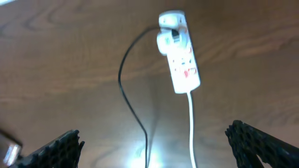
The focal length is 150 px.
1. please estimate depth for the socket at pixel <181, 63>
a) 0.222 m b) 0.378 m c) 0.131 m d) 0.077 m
b
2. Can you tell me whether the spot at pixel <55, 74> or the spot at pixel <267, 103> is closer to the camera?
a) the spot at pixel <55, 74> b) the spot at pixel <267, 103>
b
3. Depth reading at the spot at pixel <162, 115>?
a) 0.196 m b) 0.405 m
b
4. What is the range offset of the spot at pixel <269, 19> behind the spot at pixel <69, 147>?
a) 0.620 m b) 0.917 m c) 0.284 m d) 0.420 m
c
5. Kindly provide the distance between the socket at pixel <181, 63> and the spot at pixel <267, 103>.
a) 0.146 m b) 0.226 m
b
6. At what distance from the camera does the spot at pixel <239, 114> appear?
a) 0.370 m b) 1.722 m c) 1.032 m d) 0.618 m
a
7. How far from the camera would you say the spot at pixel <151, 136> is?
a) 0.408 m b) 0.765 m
a
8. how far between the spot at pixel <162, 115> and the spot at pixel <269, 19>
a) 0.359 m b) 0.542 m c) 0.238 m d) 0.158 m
a
